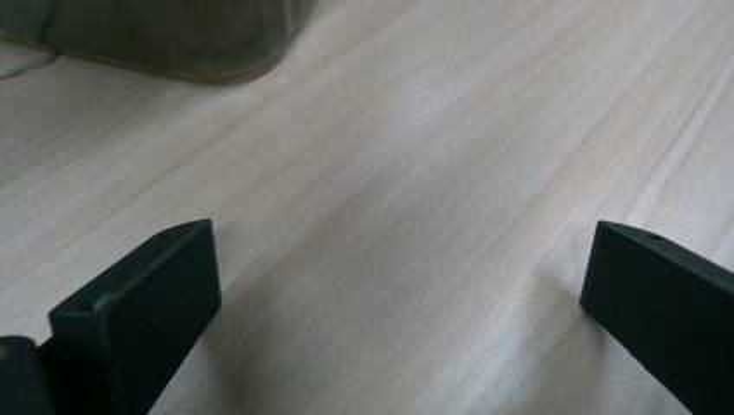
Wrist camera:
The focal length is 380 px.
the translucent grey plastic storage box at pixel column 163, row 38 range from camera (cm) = 11.7
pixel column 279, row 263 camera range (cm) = 10.2
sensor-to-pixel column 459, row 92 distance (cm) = 13.0
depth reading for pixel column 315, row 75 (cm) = 13.4
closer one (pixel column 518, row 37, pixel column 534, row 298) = pixel column 534, row 298
